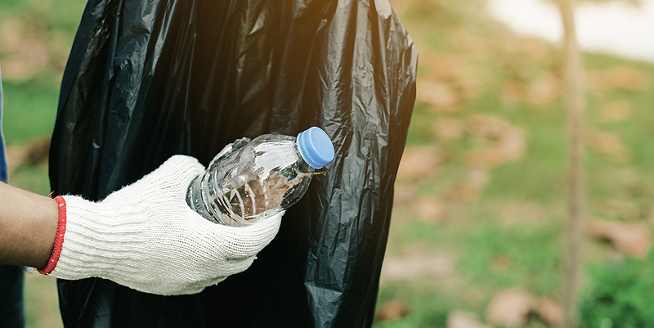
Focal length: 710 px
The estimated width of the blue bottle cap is 32 mm.
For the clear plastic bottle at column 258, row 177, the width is 74 mm.
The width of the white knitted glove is 104 mm.
